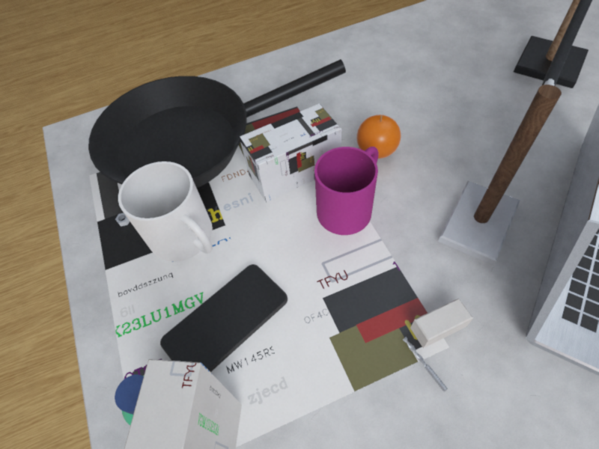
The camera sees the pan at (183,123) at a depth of 685 millimetres.
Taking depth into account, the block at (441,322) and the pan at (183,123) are 502 millimetres apart.
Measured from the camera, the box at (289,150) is 533 millimetres away.
